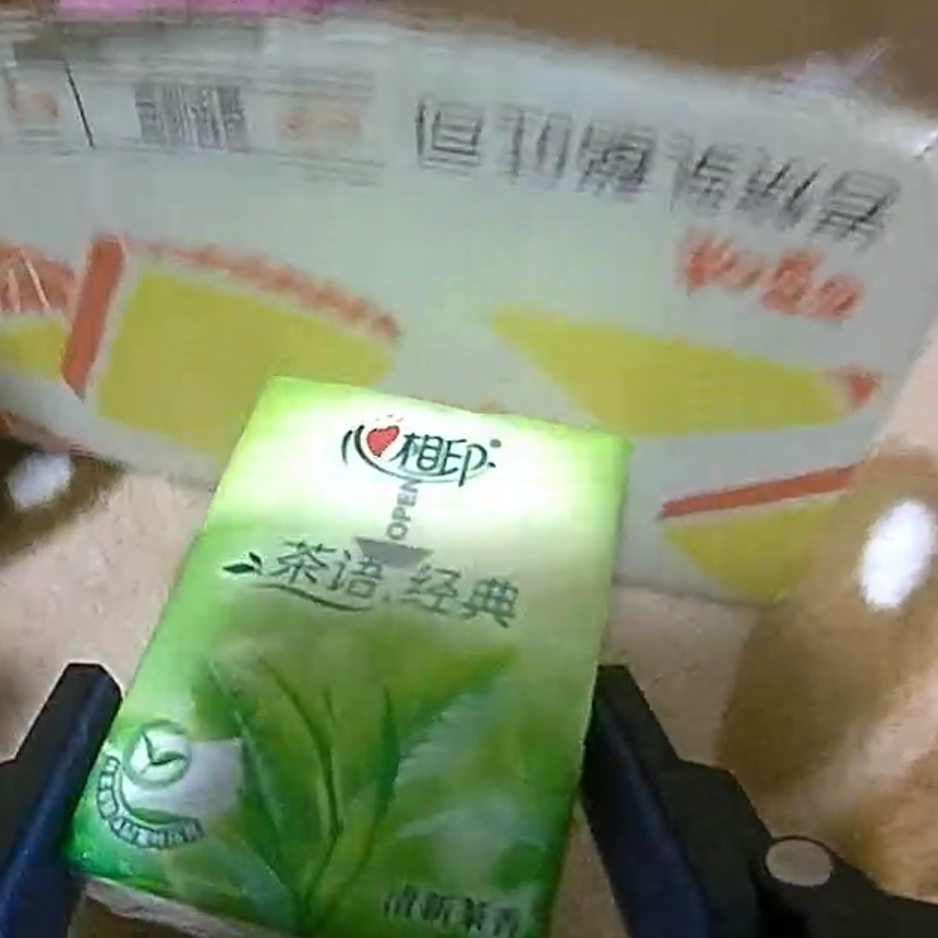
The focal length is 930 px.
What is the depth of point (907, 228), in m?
0.091
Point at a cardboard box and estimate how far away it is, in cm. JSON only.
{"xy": [555, 185], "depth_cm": 10.4}
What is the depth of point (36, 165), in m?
0.129
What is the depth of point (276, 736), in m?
0.100
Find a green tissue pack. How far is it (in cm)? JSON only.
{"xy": [337, 760], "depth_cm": 9.9}
